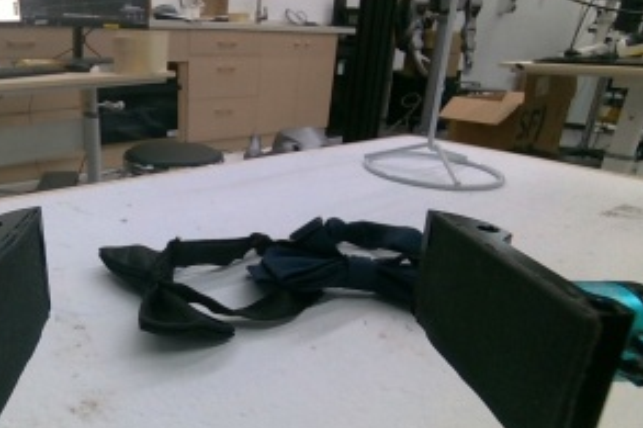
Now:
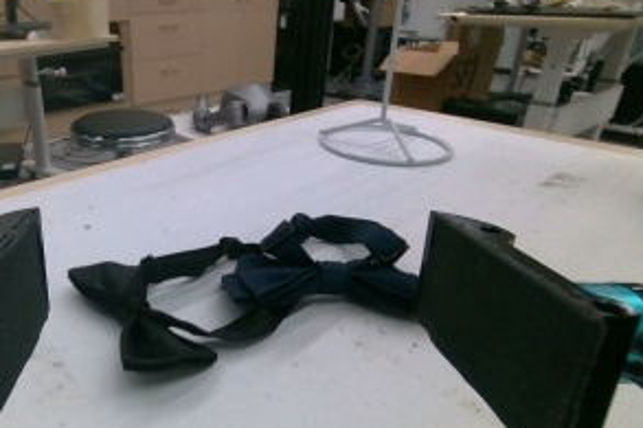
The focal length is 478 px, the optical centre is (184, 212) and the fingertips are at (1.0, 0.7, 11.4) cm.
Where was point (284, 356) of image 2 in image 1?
[303, 339]
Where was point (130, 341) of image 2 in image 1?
[149, 306]
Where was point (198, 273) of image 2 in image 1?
[226, 262]
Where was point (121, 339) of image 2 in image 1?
[141, 308]
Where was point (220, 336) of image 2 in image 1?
[240, 315]
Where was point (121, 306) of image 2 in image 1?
[145, 279]
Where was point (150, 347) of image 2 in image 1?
[168, 313]
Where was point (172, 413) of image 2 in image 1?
[183, 377]
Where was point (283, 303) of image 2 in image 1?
[306, 290]
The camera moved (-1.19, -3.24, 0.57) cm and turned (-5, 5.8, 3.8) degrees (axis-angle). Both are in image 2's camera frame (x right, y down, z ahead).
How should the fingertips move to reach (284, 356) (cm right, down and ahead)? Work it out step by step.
Same point in image 1: (303, 339)
Lens distortion: small
Corrected for the turn = (303, 339) rotated by (5, -5.8, -3.8) degrees = (257, 287)
Disparity in y = 287 − 356 = -69 px
Pixels from centre = 287 − 212 = 75 px
Depth = (focal length × move down − pixels from centre × move ahead) ÷ disparity = (478 × (-3.24) − 75 × 0.57) ÷ (-69) = (-1548.72 − 42.75) ÷ (-69) = -1591.47 ÷ (-69) = 23.1 cm
Right of the camera = (x − centre x) × depth ÷ focal length = (284 − 184) × 23.1 ÷ 478 = 4.8 cm
Down from the camera = (y − centre y) × depth ÷ focal length = (356 − 212) × 23.1 ÷ 478 = 7.0 cm
From the fingertips = (right, down, depth) − fingertips = (4.8, 7.0, 23.1) − (1.0, 0.7, 11.4) = (3.8, 6.3, 11.7) cm
Between the fingers? no
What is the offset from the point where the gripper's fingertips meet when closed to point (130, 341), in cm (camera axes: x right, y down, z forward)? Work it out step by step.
Same point in image 1: (149, 306)
Lens distortion: small
Corrected for the turn = (149, 306) rotated by (5, -5.8, -3.8) degrees = (106, 268)
Disparity in y = 268 − 341 = -73 px
Pixels from centre = 268 − 212 = 56 px
Depth = (focal length × move down − pixels from centre × move ahead) ÷ disparity = (478 × (-3.24) − 56 × 0.57) ÷ (-73) = (-1548.72 − 31.92) ÷ (-73) = -1580.64 ÷ (-73) = 21.7 cm
Right of the camera = (x − centre x) × depth ÷ focal length = (130 − 184) × 21.7 ÷ 478 = -2.5 cm
Down from the camera = (y − centre y) × depth ÷ focal length = (341 − 212) × 21.7 ÷ 478 = 5.9 cm
From the fingertips = (right, down, depth) − fingertips = (-2.5, 5.9, 21.7) − (1.0, 0.7, 11.4) = (-3.5, 5.2, 10.3) cm
Between the fingers? no
